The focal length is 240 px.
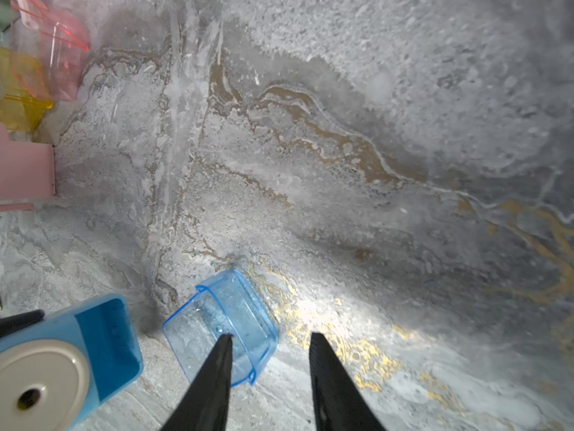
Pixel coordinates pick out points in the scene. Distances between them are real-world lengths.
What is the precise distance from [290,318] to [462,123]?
12.4 centimetres

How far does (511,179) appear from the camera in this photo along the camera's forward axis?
0.331 feet

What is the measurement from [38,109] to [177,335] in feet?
0.787

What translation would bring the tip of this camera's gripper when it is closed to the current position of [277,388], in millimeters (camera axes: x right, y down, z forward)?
(-2, 54, 59)

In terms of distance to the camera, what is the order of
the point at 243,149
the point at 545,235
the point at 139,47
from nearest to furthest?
the point at 545,235
the point at 243,149
the point at 139,47

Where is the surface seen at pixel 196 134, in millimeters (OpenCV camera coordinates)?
(-61, -50, 157)

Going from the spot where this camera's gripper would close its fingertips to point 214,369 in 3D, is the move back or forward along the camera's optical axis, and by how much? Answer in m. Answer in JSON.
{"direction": "back", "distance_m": 0.022}

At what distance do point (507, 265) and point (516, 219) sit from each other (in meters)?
0.018

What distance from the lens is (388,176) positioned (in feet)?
0.385

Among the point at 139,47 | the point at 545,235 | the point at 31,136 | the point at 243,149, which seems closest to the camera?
the point at 545,235

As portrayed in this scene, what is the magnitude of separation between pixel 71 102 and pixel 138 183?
0.108 metres

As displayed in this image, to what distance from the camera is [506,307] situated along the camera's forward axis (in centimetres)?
10.7

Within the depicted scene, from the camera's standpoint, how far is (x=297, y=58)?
0.127 metres

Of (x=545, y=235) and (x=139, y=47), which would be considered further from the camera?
(x=139, y=47)

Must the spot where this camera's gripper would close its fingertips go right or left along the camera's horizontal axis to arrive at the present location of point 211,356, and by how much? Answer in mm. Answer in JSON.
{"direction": "left", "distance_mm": 20}

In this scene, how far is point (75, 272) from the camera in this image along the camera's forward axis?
0.232m

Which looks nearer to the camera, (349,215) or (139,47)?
(349,215)

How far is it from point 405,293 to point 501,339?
3.9cm

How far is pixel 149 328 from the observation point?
7.76 inches

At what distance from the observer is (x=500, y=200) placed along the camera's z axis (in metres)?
0.103

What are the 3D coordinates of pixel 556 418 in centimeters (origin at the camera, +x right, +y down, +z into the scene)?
(10.8, 7.6, 10.5)

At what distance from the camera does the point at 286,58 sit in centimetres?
12.9

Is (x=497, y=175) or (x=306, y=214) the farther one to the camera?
(x=306, y=214)

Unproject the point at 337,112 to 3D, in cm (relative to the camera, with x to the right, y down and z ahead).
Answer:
(2.5, -4.9, 12.2)

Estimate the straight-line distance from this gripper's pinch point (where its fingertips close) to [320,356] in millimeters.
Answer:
22

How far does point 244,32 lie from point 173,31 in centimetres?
5.7

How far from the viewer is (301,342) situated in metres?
0.145
